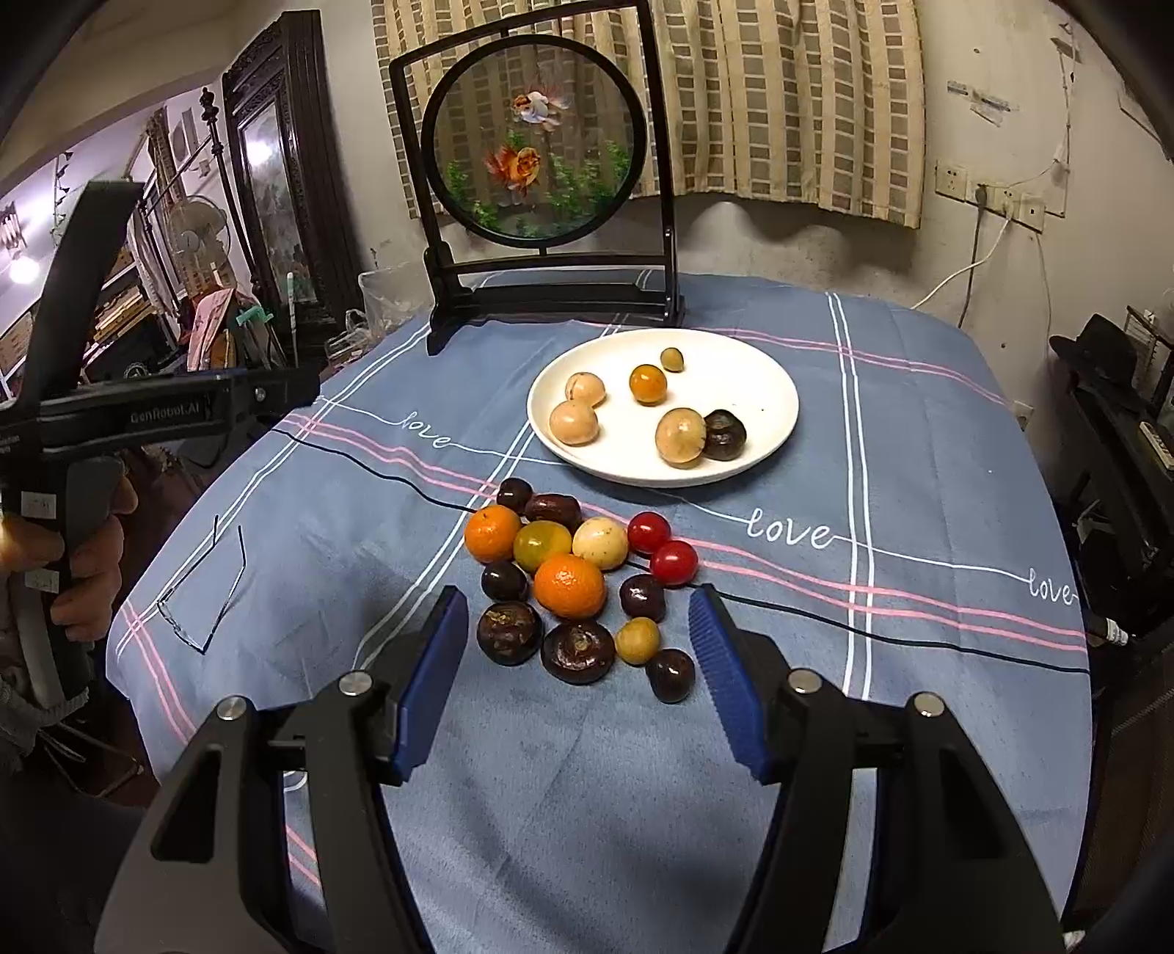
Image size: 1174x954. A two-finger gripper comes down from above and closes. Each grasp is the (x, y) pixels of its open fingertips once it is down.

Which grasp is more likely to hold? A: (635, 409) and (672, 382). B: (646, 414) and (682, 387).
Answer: A

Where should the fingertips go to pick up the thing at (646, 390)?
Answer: [[633, 408], [670, 382]]

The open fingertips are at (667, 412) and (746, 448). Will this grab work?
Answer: No

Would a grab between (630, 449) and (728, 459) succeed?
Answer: Yes

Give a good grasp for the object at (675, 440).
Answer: [[644, 429], [722, 471]]

